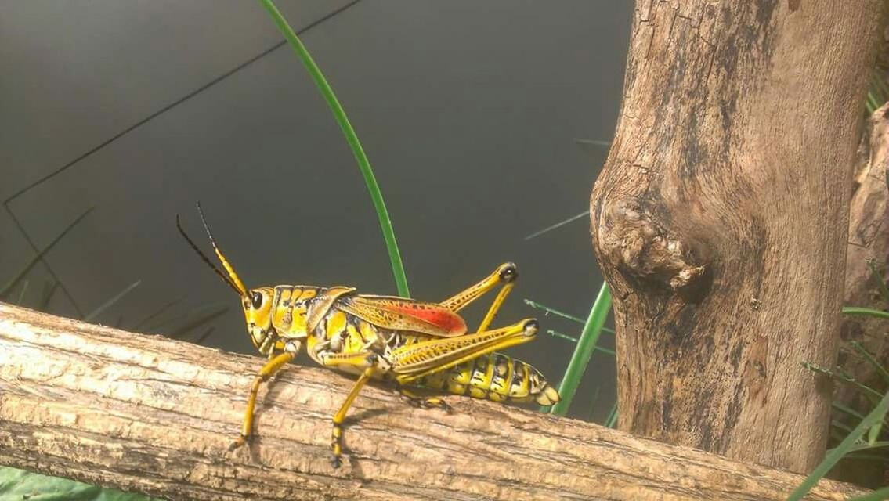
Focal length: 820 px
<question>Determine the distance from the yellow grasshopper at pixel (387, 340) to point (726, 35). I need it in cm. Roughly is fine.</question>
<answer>About 8 centimeters.</answer>
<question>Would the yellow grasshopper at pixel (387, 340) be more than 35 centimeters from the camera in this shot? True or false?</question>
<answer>False.</answer>
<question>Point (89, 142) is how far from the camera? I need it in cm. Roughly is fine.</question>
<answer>About 23 centimeters.</answer>
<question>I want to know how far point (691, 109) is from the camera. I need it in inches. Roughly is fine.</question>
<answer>About 6 inches.</answer>
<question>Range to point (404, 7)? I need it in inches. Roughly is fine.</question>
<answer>About 9 inches.</answer>
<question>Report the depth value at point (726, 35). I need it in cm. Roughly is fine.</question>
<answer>About 14 centimeters.</answer>
